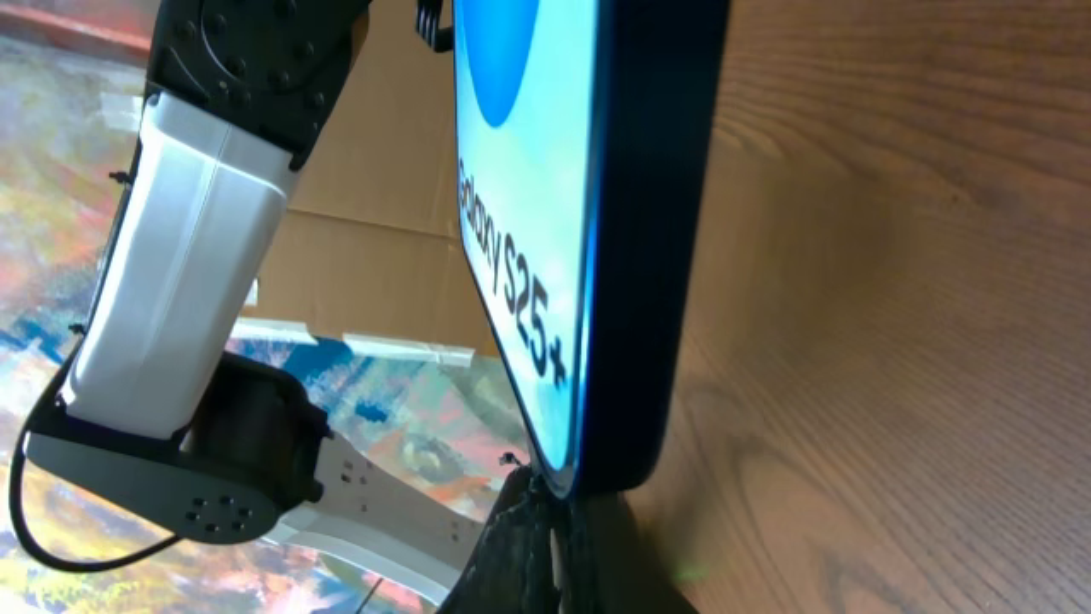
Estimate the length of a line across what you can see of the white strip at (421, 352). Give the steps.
Physical span: about 22.5 cm
Opposite edges: (346, 343), (471, 358)
Apparent span = sqrt((471 - 346)^2 + (358 - 343)^2) = 126 px
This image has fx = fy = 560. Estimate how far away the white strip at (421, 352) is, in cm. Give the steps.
Distance = focal length * physical span / apparent span = 560 * 22.5 / 126 = 100.0 cm
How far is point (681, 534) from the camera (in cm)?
47.9
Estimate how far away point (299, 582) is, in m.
1.162
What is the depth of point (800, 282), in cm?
38.6
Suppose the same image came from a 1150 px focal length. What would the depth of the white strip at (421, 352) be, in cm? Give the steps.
Distance = focal length * physical span / apparent span = 1150 * 22.5 / 126 = 205.4 cm
